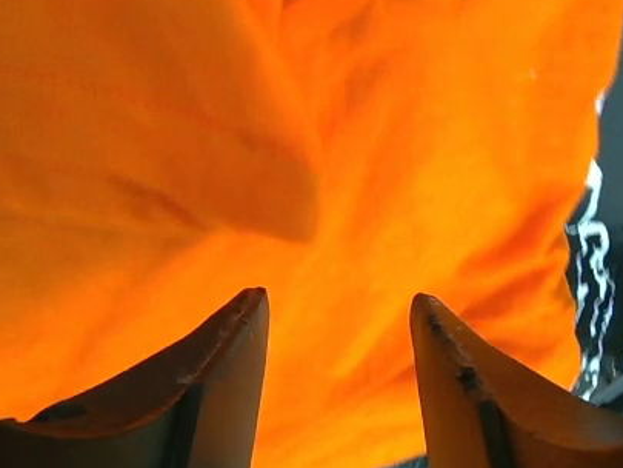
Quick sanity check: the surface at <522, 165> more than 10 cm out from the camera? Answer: yes
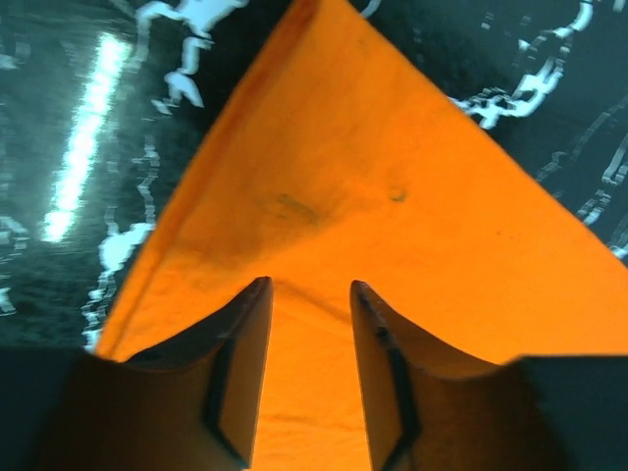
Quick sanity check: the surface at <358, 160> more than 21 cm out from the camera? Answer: no
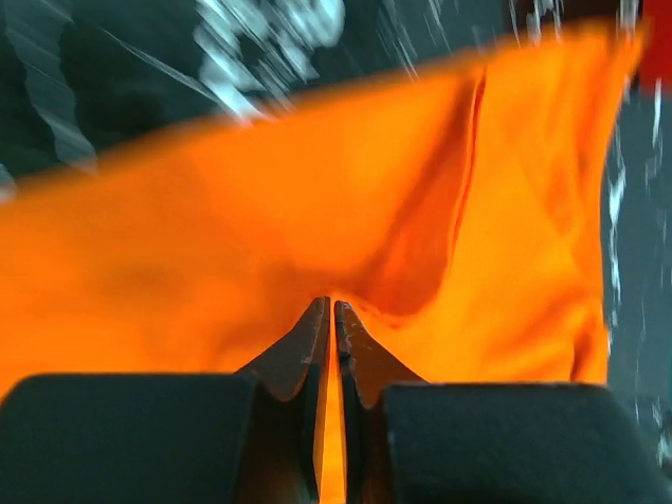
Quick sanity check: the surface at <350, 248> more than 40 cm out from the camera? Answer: no
